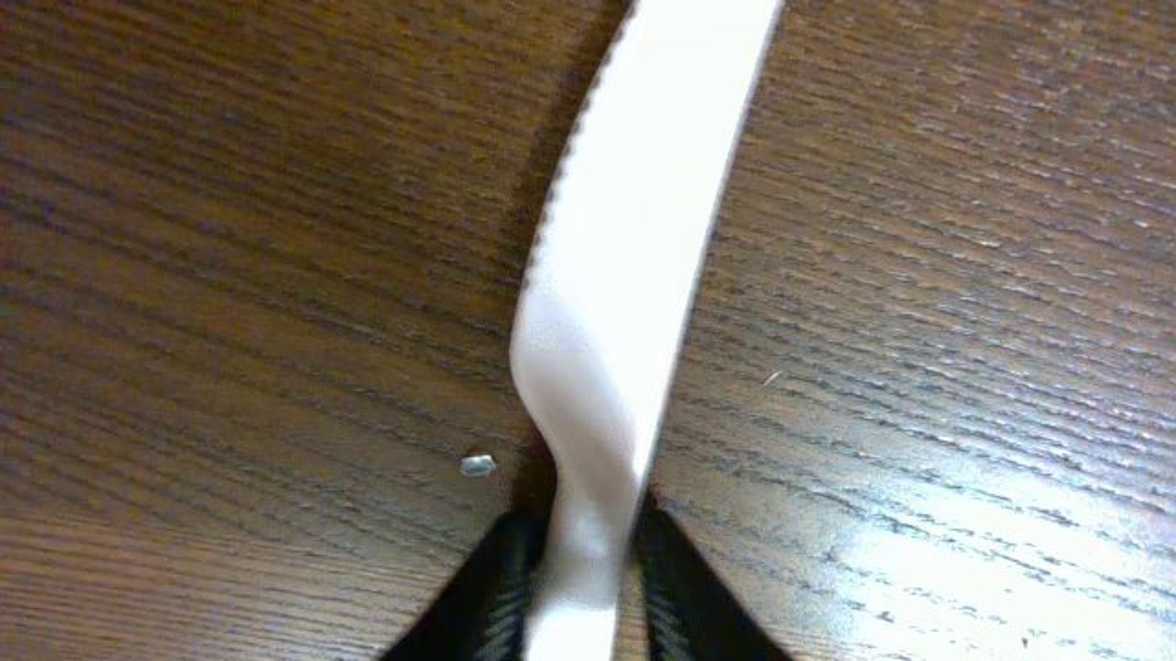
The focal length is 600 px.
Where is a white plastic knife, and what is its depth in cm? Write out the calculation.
Position in the image: (631, 210)
Opposite edges: (520, 295), (680, 337)
Size in pixels = √((680 − 520)² + (337 − 295)²) = 165 px
Actual size ≈ 2.3 cm
Depth = focal length × actual size / size in pixels = 600 × 2.3 / 165 = 8.4 cm
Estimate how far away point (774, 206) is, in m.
0.08
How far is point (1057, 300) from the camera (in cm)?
8.4
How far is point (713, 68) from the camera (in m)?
0.07
